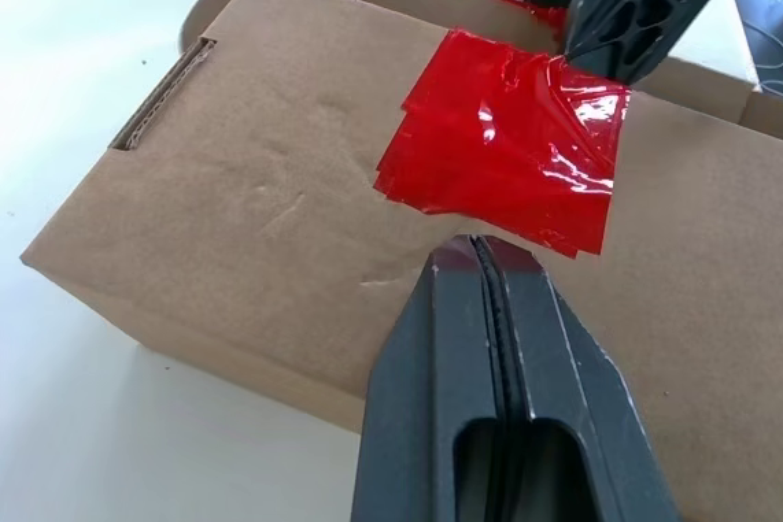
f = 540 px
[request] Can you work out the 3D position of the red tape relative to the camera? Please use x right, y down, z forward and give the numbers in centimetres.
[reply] (1.4, -1.7, 11.8)
